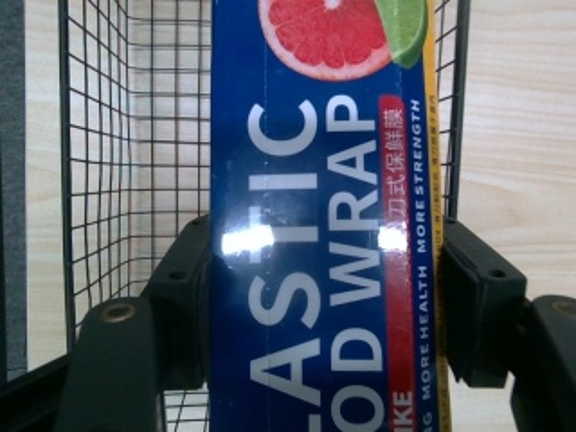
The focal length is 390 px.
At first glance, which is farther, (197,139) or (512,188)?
(512,188)

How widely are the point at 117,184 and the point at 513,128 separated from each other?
0.232 metres

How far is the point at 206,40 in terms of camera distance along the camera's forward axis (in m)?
0.211

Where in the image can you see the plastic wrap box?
(319, 224)

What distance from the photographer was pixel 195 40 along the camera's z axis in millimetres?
210

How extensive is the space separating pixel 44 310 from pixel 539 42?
326mm

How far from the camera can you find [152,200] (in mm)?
217

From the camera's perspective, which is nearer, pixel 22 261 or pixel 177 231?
pixel 177 231

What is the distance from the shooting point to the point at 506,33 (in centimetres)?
22.8

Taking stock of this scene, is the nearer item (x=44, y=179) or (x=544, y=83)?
(x=44, y=179)

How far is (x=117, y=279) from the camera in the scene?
0.218 metres

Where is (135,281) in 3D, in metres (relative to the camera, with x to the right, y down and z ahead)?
(-0.086, 0.037, 0.220)

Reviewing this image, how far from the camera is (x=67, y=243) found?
144mm

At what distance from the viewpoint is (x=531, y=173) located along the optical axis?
23.8cm

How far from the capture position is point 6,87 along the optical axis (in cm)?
79.7

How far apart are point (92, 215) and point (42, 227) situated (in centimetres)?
2.8

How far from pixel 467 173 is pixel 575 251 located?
8.9 cm

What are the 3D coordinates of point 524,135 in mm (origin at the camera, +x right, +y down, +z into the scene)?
(142, -48, 235)
